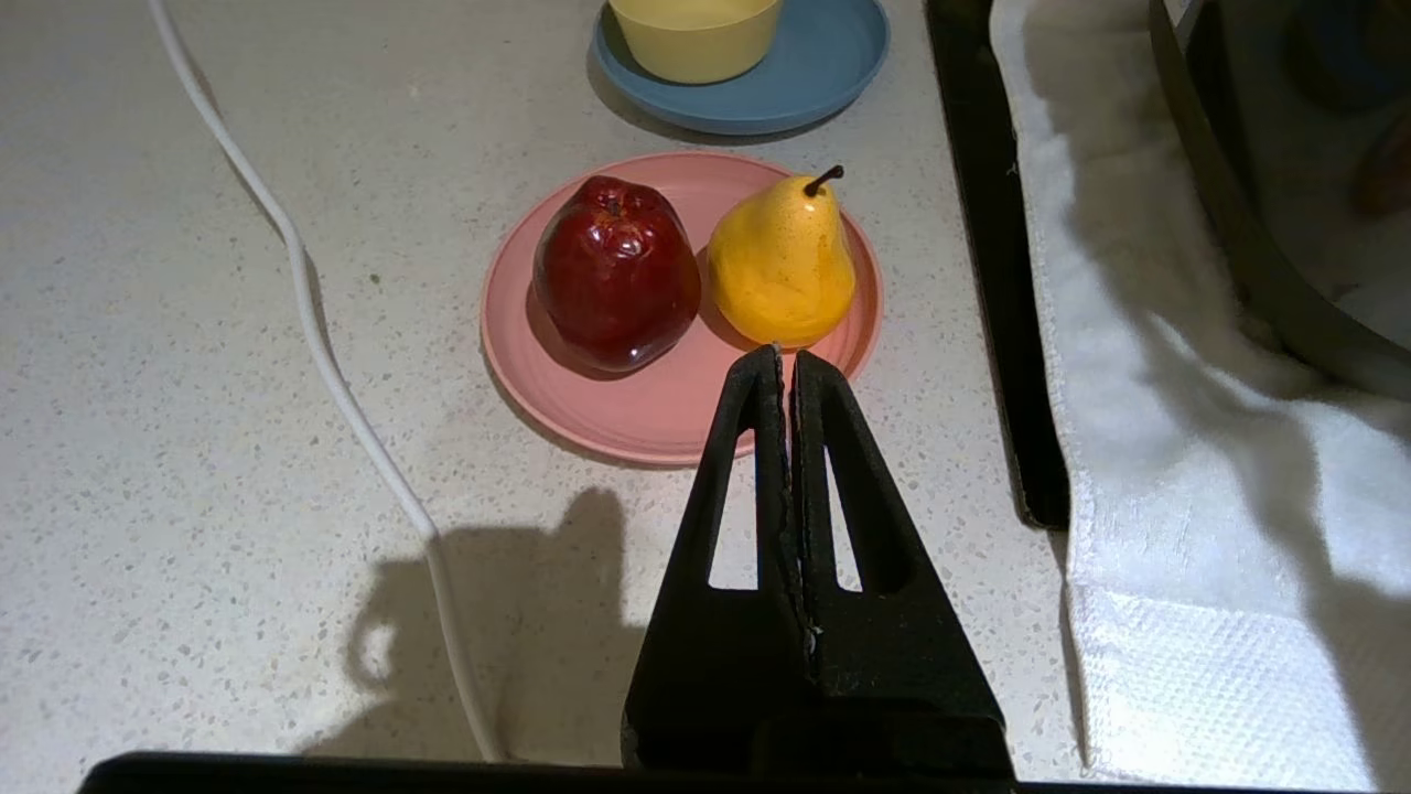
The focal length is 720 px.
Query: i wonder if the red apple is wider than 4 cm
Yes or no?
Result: yes
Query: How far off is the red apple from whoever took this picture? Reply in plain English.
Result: Looks like 28.8 cm.
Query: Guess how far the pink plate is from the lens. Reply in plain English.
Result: That's 33.5 cm.
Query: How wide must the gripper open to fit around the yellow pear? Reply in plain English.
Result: 6.4 cm
